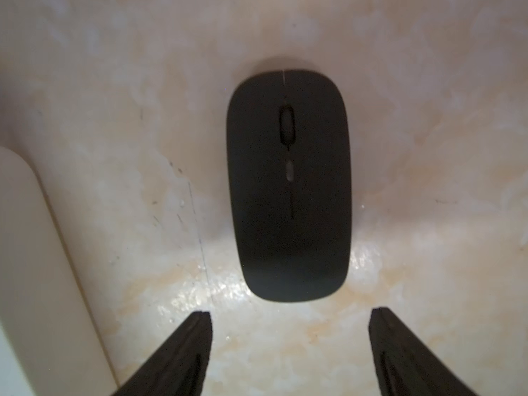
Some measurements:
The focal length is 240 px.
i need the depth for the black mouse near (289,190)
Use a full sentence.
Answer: The image puts the black mouse near (289,190) at a depth of 11.1 centimeters.
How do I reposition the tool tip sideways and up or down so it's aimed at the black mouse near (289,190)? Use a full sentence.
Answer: Getting the TCP in line with the black mouse near (289,190) takes 0.0 centimeters to the right and 4.0 centimeters up.
